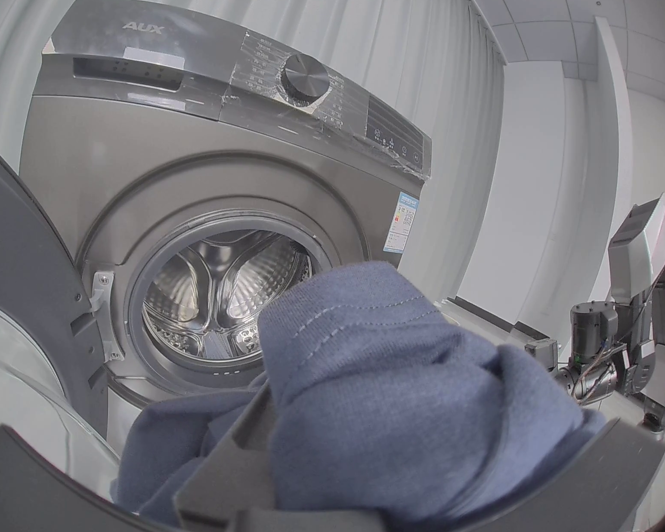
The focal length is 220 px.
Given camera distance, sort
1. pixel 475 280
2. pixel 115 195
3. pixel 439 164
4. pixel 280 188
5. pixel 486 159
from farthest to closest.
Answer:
pixel 475 280 > pixel 486 159 > pixel 439 164 > pixel 280 188 > pixel 115 195

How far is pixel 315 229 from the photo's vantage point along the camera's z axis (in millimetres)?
321

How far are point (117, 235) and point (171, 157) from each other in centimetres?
10.5

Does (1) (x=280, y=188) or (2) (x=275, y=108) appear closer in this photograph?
(2) (x=275, y=108)

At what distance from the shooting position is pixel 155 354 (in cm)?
25.3

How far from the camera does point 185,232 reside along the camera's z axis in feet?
0.703

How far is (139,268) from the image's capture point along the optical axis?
0.198m

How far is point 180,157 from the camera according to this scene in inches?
7.15

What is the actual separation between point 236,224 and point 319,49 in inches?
34.13

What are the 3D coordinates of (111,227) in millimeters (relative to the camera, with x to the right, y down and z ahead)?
(-232, -38, 167)

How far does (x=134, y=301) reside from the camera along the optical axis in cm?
20.4

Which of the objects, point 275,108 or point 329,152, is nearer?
point 275,108

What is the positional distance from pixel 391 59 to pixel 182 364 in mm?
1431

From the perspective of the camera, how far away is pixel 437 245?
1.713m

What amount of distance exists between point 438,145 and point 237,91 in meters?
1.493

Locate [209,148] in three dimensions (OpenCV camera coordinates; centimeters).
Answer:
(-12.7, -12.3, 19.4)

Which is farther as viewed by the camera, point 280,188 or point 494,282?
point 494,282

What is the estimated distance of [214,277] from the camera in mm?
531

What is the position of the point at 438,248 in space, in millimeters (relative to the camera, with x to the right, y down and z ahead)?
(867, -135, 1751)

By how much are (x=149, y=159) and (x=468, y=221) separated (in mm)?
2296

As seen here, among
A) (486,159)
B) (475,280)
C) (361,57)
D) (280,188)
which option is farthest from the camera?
(475,280)

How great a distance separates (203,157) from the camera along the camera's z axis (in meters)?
0.196

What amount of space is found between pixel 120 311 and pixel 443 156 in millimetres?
1743
